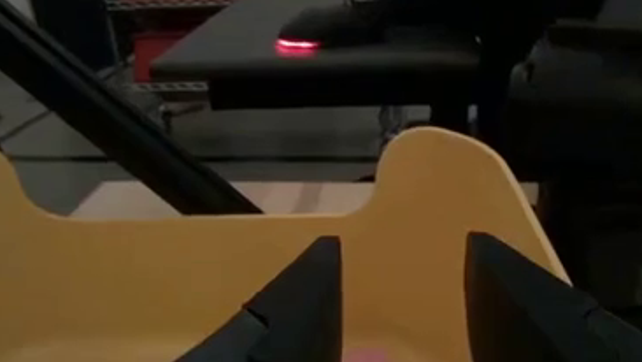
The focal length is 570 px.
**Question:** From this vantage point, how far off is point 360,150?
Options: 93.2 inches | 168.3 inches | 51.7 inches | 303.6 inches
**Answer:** 93.2 inches

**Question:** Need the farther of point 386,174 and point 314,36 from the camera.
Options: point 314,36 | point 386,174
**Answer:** point 314,36

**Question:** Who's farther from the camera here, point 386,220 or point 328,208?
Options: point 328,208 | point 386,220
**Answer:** point 328,208

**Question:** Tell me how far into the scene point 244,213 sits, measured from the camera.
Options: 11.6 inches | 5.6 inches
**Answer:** 11.6 inches

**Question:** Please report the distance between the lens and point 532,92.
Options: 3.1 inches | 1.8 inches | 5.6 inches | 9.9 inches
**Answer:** 9.9 inches

